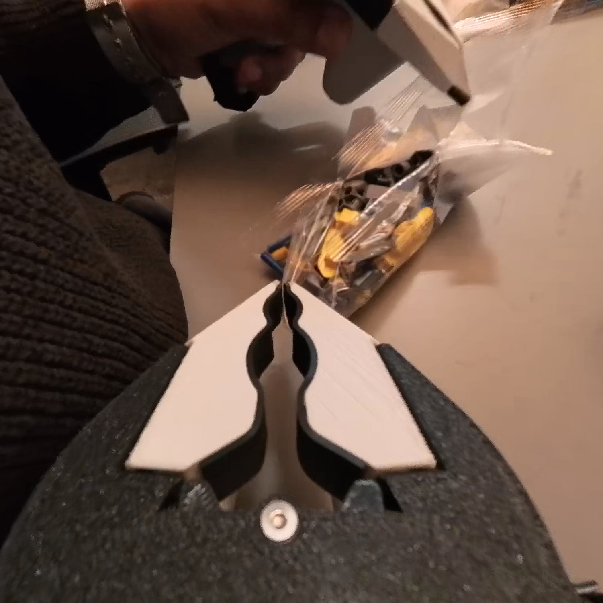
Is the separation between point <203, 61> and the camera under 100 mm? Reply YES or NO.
NO.
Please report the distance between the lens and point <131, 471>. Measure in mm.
60 mm.
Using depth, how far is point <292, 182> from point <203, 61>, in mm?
89 mm.
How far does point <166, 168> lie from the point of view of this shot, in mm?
1310 mm.
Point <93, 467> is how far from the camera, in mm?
60 mm.
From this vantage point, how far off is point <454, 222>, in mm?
203 mm.
